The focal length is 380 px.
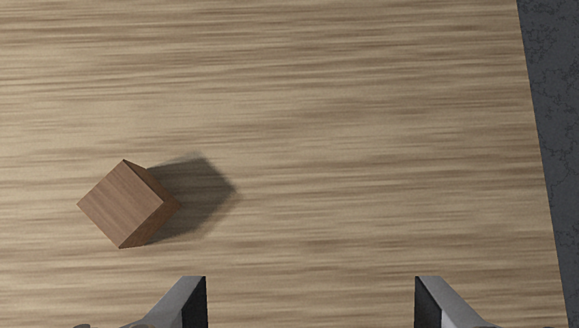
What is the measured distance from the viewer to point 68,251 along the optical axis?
0.341 m

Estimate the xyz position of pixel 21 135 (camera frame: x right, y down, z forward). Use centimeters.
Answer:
(-25.6, -2.7, 35.9)

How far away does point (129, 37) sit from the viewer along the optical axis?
0.377m

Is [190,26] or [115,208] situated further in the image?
[190,26]

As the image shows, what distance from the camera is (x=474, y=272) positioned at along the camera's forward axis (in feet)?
1.122

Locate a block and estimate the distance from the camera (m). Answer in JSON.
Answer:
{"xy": [129, 205], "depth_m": 0.299}

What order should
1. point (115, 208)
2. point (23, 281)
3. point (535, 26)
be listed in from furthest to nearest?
1. point (535, 26)
2. point (23, 281)
3. point (115, 208)

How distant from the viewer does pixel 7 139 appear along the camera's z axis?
358mm

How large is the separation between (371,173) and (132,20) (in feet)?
0.931

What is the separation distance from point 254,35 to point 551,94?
110.4 centimetres

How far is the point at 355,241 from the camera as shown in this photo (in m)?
0.346

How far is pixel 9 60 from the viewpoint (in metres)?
0.372

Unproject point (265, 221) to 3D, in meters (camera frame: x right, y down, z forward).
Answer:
(-0.022, 0.053, 0.348)

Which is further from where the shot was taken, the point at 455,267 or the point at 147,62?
the point at 147,62

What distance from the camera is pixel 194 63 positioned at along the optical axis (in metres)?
0.374

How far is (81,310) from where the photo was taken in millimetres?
333

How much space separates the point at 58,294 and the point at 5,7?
29.1cm

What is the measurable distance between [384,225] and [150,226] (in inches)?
8.17
